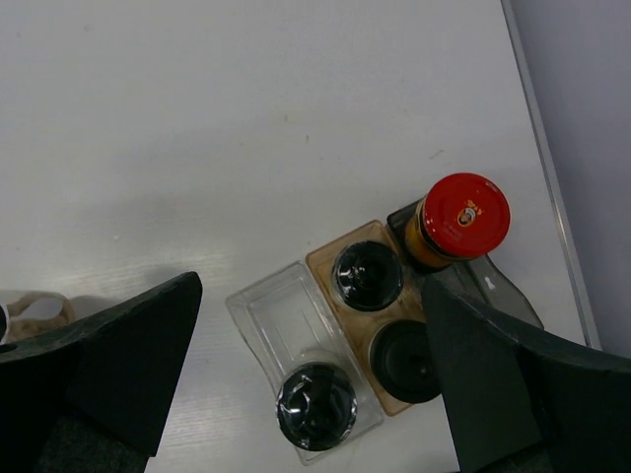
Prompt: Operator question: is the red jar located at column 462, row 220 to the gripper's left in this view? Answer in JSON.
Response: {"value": false}

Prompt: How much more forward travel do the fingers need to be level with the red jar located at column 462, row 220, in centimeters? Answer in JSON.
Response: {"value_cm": 11.3}

